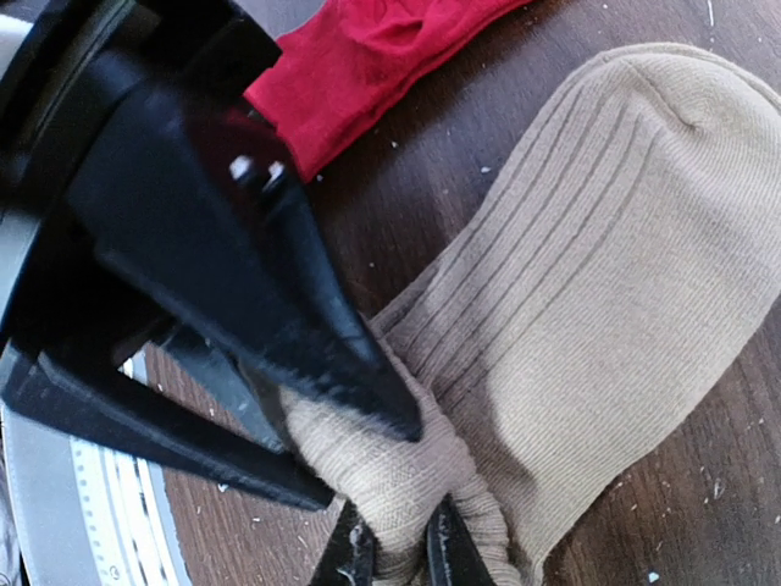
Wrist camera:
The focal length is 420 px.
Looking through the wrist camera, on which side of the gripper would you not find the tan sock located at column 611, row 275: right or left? left
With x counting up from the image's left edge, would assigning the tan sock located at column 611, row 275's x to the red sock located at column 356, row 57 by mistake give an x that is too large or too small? too large
